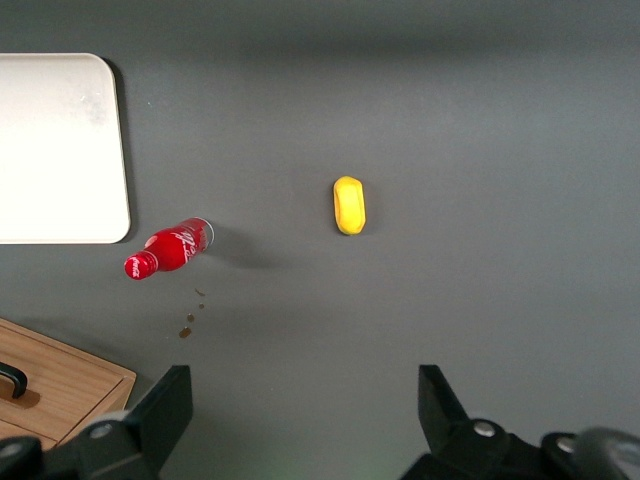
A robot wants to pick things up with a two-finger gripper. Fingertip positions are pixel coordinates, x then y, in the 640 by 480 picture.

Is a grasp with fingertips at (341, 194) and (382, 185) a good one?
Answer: No

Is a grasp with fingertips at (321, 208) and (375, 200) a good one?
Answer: Yes

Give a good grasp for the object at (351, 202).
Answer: [[328, 206], [369, 204]]

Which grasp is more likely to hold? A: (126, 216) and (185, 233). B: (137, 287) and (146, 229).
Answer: B

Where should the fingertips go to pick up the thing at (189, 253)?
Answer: [[143, 239], [164, 277]]

